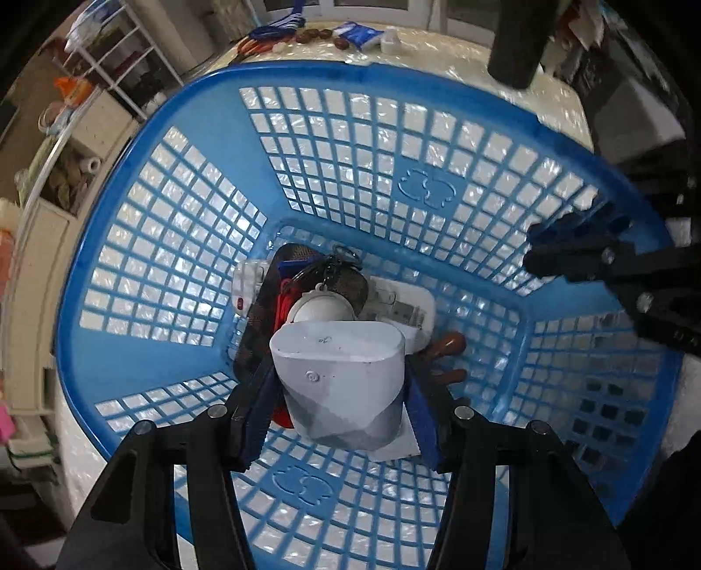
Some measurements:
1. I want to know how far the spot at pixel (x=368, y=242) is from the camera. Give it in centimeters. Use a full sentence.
The distance from the camera to the spot at pixel (x=368, y=242) is 19.4 cm.
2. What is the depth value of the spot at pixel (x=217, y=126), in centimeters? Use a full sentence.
From the viewpoint of this photo, the spot at pixel (x=217, y=126) is 11.4 cm away.
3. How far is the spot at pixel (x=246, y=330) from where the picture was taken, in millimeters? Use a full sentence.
The range from the camera to the spot at pixel (x=246, y=330) is 162 mm.
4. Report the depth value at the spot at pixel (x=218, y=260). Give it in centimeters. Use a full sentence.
The z-distance from the camera to the spot at pixel (x=218, y=260) is 17.9 cm.
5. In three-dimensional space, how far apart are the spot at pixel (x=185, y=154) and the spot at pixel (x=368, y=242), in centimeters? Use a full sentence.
The distance separating the spot at pixel (x=185, y=154) and the spot at pixel (x=368, y=242) is roughly 13.7 cm.
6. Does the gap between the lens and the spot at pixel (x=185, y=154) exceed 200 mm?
nope
